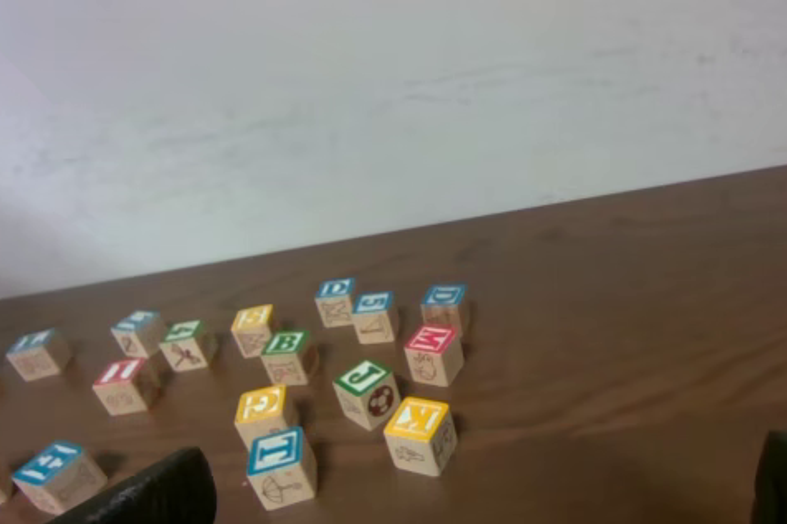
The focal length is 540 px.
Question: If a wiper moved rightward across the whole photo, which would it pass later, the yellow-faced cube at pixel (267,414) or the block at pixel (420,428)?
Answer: The block

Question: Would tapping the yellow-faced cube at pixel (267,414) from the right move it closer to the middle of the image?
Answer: No

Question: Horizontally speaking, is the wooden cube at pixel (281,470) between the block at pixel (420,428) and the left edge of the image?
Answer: Yes

